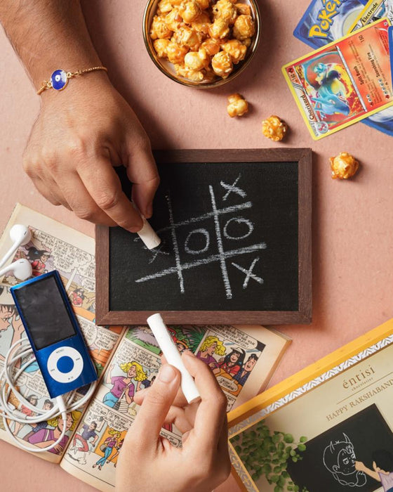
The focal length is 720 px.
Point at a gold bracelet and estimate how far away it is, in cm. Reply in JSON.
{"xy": [64, 78], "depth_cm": 53.6}
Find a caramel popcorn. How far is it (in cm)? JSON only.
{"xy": [343, 166], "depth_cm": 55.8}
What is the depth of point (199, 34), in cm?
53.1
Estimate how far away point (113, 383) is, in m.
0.586
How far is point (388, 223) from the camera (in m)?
0.574
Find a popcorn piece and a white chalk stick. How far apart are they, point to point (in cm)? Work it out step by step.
Popcorn piece: pixel (189, 73), depth ≈ 53.7 cm
White chalk stick: pixel (173, 356), depth ≈ 51.6 cm
Difference in the image plane ≈ 20.8 cm
Depth difference = 53.7 - 51.6 = 2.1 cm
Total distance = sqrt(difference in the image plane^2 + depth difference^2) = sqrt(20.8^2 + 2.1^2) = 20.9 cm
